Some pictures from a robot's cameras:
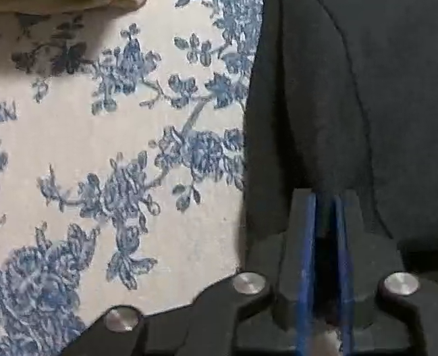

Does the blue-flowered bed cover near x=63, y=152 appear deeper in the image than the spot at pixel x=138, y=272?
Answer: Yes
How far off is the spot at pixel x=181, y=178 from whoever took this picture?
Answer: 16.0 cm
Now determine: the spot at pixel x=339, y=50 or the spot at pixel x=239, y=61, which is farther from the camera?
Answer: The spot at pixel x=239, y=61
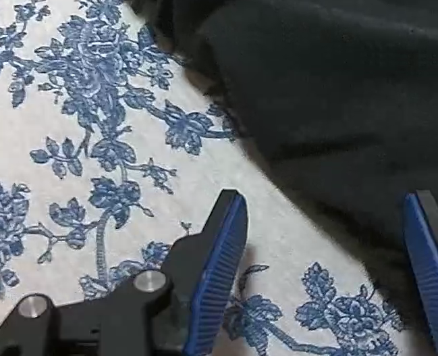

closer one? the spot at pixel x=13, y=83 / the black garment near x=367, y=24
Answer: The black garment near x=367, y=24
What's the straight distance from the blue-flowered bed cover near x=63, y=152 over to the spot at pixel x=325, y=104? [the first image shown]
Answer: 10.8 cm
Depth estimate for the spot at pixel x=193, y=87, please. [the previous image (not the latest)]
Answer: 18.5 cm
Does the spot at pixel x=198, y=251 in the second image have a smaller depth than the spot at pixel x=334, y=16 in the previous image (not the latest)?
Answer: Yes
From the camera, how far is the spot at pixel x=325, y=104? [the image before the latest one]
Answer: 14.3 cm
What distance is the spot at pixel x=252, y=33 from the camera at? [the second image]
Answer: 15.2 cm
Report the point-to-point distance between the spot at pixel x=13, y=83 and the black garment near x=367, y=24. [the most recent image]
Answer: 16.6 cm
